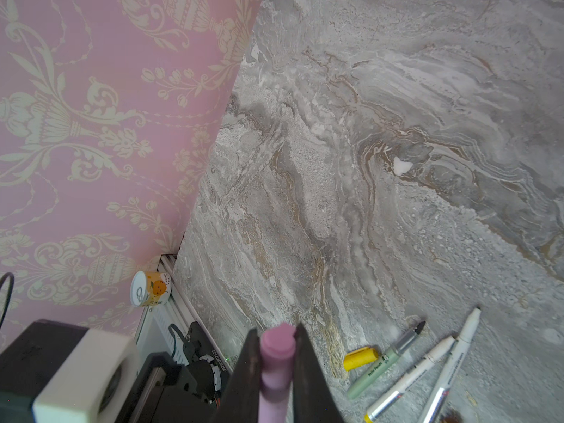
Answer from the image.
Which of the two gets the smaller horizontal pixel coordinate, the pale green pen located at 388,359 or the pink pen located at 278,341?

the pink pen

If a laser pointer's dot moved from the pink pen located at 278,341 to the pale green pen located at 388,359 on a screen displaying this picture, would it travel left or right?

right

